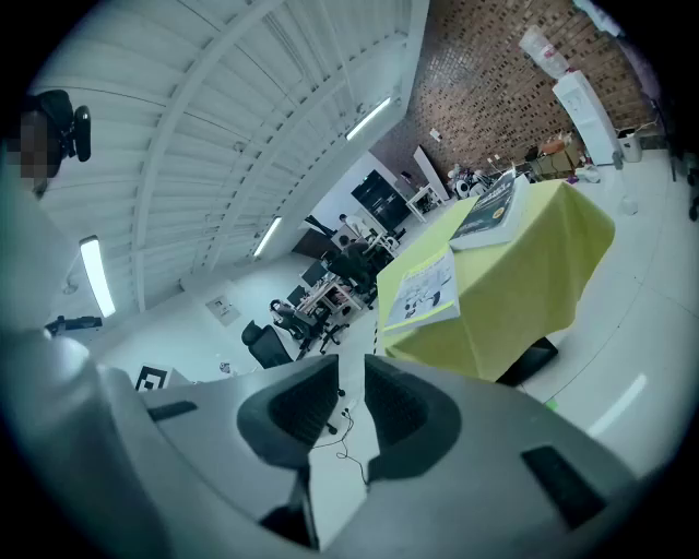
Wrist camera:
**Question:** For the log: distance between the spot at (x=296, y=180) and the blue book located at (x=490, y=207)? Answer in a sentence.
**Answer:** The distance is about 4.04 m.

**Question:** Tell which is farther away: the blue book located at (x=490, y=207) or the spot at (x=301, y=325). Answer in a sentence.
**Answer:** The spot at (x=301, y=325) is further away.

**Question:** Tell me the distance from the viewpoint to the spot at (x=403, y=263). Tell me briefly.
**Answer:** Around 0.69 m.

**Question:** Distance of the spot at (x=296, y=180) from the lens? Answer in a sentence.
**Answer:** The depth is 3.41 m.

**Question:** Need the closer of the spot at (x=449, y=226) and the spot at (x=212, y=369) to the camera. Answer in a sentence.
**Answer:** The closer one is the spot at (x=449, y=226).

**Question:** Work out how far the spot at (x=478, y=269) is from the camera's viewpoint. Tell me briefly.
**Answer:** Maybe 0.29 m.

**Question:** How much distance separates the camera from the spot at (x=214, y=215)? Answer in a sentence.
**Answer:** That's 2.26 m.

